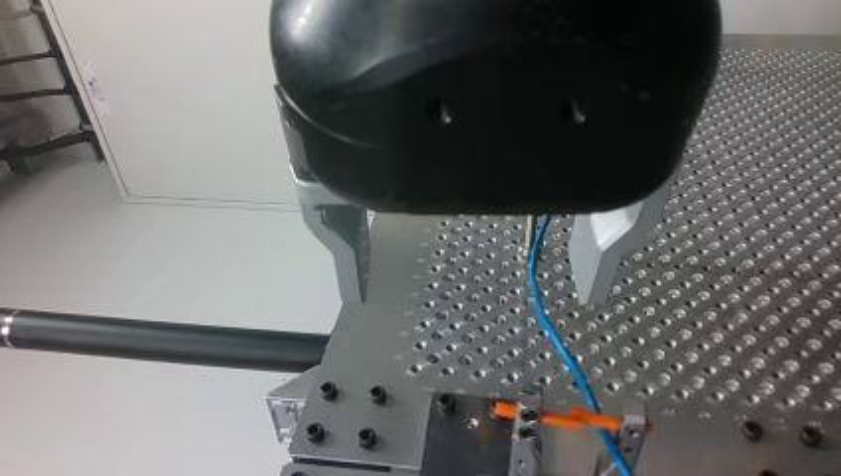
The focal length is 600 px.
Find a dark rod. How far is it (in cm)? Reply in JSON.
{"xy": [193, 344], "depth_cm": 44.5}
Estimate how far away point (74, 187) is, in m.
1.874
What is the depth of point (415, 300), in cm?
43.1
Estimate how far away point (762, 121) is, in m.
0.630
